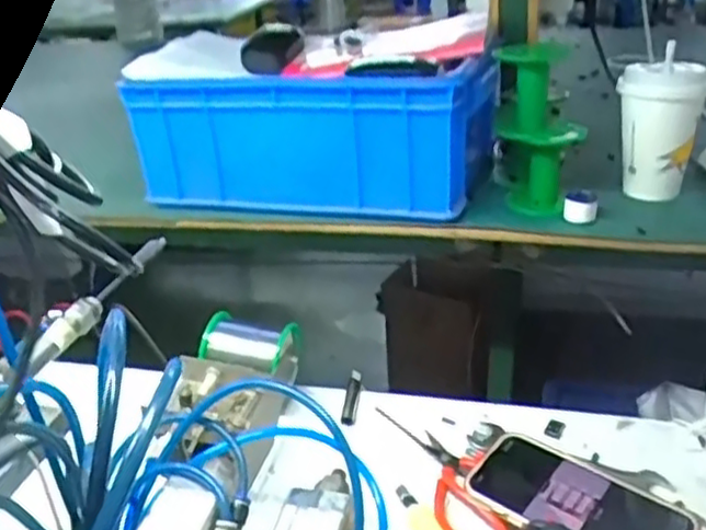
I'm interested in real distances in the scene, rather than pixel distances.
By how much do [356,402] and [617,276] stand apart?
274 mm

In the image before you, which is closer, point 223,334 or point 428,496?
point 428,496

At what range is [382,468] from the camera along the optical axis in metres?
0.594

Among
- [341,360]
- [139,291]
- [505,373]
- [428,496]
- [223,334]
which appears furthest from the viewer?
[341,360]

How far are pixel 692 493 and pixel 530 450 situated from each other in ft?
0.396

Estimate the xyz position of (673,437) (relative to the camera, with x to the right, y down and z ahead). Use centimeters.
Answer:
(26.1, 14.1, 60.3)

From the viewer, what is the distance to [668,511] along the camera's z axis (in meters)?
0.518

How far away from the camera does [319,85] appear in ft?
2.070

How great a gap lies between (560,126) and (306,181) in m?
0.239

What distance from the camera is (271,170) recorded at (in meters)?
0.709

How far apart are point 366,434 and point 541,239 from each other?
0.224m

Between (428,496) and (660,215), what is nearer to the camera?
(428,496)

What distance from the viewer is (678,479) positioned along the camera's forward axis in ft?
1.859

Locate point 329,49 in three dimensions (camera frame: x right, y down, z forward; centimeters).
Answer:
(-2.6, -23.7, 81.3)

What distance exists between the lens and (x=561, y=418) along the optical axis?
62.3 centimetres

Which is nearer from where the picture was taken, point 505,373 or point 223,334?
point 223,334

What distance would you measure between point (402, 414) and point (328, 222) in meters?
0.184

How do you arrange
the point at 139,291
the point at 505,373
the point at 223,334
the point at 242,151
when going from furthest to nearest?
the point at 139,291 → the point at 505,373 → the point at 242,151 → the point at 223,334

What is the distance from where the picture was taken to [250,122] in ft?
2.249

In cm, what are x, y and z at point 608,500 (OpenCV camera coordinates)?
(18.1, 16.7, 52.5)

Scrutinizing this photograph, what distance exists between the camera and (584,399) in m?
1.233

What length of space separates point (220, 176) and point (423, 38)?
324 mm

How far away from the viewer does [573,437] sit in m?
0.609
